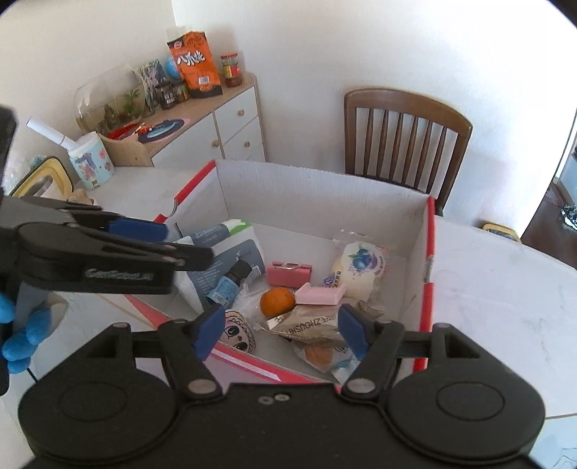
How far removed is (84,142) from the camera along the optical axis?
49.1 cm

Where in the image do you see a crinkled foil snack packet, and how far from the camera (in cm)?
[310, 327], 23.2 cm

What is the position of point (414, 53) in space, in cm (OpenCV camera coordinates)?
(43.9, -64.2, 64.1)

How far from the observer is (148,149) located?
584mm

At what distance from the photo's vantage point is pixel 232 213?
0.41 metres

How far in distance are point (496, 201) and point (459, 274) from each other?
3.005ft

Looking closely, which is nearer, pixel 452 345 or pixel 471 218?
pixel 452 345

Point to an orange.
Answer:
(277, 302)

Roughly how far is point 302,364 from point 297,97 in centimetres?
98.1

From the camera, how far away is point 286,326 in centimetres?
24.3

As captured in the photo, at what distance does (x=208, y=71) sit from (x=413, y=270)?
2.972 feet

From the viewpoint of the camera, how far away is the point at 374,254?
29.6 cm

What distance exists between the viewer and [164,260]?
0.14m

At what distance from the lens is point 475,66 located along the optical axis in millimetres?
566

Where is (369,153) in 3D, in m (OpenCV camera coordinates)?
(0.335, -0.357, 0.957)

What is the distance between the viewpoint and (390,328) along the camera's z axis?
88 millimetres

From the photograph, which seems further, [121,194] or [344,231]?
[121,194]

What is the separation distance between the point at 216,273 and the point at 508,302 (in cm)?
39.3

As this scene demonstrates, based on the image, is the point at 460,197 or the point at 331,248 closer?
the point at 331,248
